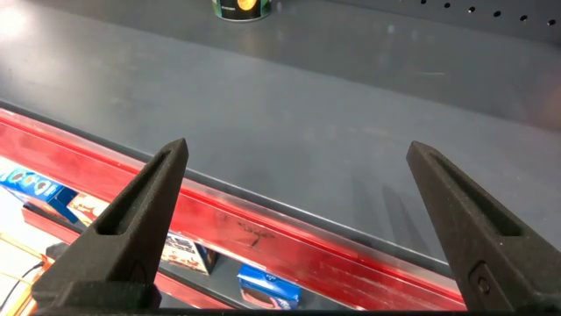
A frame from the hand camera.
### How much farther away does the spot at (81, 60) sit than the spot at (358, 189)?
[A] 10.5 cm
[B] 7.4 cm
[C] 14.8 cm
B

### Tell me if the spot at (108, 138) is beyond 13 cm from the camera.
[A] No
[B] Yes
B

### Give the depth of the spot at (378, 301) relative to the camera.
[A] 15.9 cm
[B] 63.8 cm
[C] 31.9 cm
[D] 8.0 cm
A

